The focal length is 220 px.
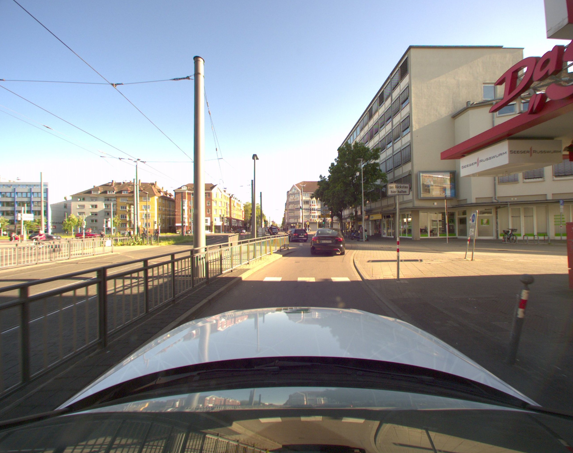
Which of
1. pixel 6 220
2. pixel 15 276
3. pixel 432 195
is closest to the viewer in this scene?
pixel 15 276

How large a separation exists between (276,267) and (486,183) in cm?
2270

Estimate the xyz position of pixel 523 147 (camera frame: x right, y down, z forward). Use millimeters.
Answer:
(5137, -1692, 4567)

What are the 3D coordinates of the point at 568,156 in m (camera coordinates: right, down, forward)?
(6.41, -1.57, 4.79)

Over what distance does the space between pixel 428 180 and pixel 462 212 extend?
196 inches

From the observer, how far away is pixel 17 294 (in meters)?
4.93

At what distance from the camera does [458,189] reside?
70.7ft

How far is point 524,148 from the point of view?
456 cm

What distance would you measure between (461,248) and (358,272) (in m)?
12.2

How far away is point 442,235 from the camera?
21.8 metres

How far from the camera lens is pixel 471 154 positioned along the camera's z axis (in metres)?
5.38

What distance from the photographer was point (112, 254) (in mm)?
12906

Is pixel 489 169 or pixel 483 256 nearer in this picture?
pixel 489 169

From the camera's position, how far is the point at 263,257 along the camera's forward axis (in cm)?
1031

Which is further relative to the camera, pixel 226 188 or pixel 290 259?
pixel 226 188

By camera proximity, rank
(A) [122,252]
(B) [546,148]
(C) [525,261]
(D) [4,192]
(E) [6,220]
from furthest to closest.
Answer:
1. (D) [4,192]
2. (E) [6,220]
3. (A) [122,252]
4. (C) [525,261]
5. (B) [546,148]

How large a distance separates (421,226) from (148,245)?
89.7 feet

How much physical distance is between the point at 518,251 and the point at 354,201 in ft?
46.5

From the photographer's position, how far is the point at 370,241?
2137cm

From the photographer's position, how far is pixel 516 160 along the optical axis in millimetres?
4553

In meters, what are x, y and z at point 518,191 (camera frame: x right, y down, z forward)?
(20.61, -3.04, 18.83)

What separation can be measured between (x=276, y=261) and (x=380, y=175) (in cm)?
1894

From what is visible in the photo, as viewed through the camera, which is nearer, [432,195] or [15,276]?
[15,276]
